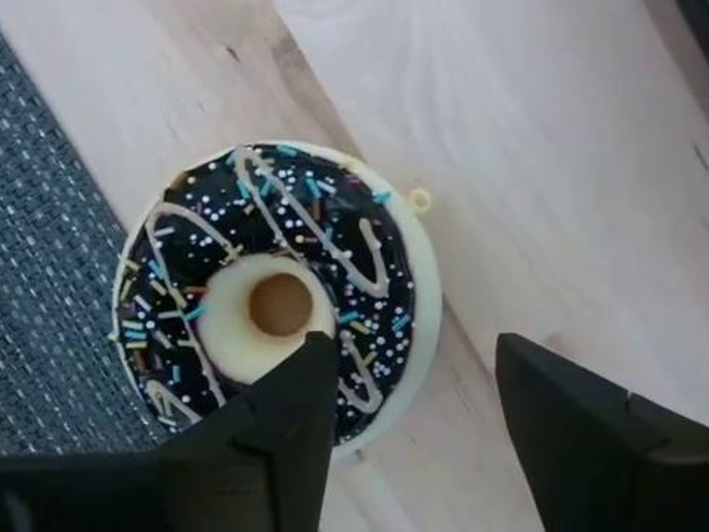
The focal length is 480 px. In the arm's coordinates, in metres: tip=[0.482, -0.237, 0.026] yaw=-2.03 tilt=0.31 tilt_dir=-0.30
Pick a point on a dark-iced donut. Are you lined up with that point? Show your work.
Dark-iced donut: pixel (273, 302)
Where the gripper would land: (420, 346)
Offset right in the image: about -0.036 m
Offset up in the image: about 0.010 m
Image right, in the arm's axes = (cos(yaw), sin(yaw)) = (cos(-2.03), sin(-2.03)) = (-0.443, -0.896)
Image up, in the arm's axes = (-sin(yaw), cos(yaw)) = (0.896, -0.443)
Move = offset right * image right + offset up * image up = -0.036 * (-0.443, -0.896) + 0.010 * (0.896, -0.443) = (0.025, 0.028) m
New position = tip + move = (0.482, -0.237) + (0.025, 0.028) = (0.507, -0.209) m
Length of the move = sqrt(0.025^2 + 0.028^2) = 0.038 m
Lined up (within 0.02 m)? 0.038 >= 0.02, so no
